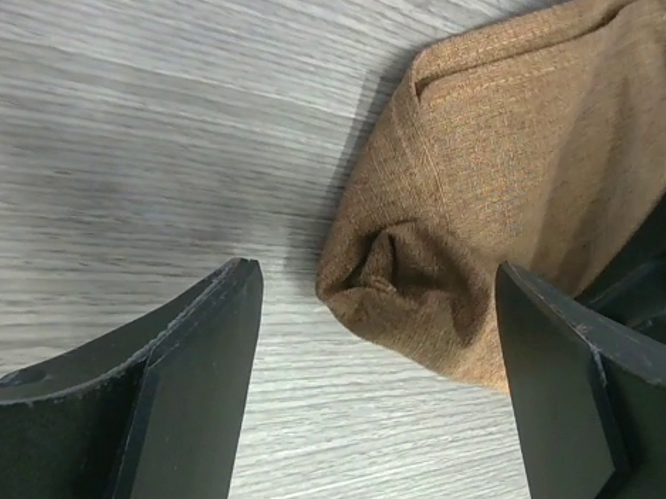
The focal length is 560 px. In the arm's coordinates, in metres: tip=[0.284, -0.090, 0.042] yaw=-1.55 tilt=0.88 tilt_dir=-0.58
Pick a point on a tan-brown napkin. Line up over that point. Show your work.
Tan-brown napkin: pixel (533, 135)
Going straight down, the gripper lands at: (332, 253)
Error right in the image ≈ 0.089 m
Error up in the image ≈ 0.032 m
Image right, in the arm's axes = (cos(yaw), sin(yaw)) = (cos(-1.55), sin(-1.55)) = (0.021, -1.000)
Image up, in the arm's axes = (-sin(yaw), cos(yaw)) = (1.000, 0.021)
Move = error right × image right + error up × image up = 0.089 × (0.021, -1.000) + 0.032 × (1.000, 0.021) = (0.034, -0.088) m
Target = tip + move = (0.284, -0.090) + (0.034, -0.088) = (0.318, -0.178) m
Length of the move = √(0.034² + (-0.088)²) = 0.094 m
Lined up already (within 0.02 m)? 0.094 ≥ 0.02, so no
